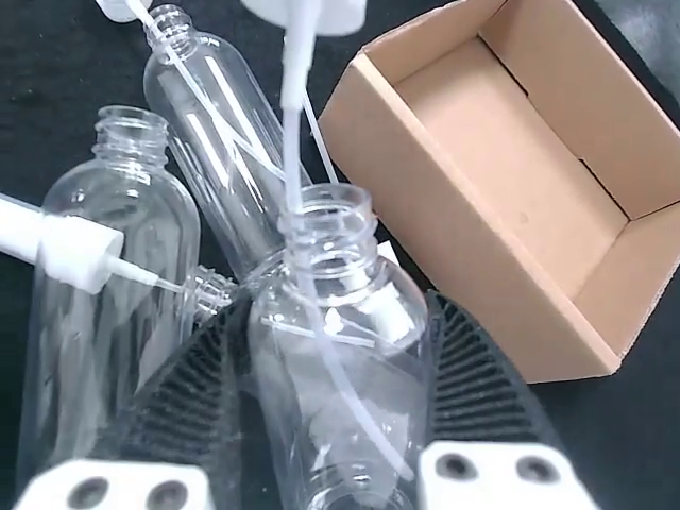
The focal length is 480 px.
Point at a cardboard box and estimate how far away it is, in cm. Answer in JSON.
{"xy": [446, 203], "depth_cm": 18.7}
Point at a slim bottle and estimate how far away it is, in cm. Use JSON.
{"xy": [218, 128], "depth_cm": 17.9}
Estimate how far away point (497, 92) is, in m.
0.29
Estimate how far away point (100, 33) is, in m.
0.21
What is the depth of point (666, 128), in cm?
25.1
